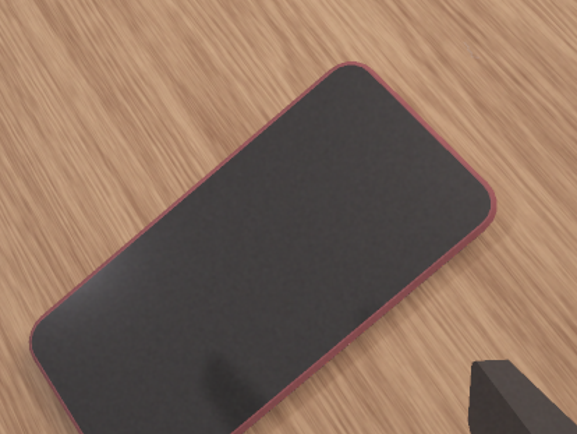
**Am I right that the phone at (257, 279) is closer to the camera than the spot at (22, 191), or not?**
yes

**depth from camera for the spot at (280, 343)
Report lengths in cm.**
17.5 centimeters

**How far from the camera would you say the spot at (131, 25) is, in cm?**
21.4 centimeters

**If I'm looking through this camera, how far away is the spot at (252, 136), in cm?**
19.0 centimeters

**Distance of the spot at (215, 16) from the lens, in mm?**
209 millimeters

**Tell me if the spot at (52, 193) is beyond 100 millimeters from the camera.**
yes

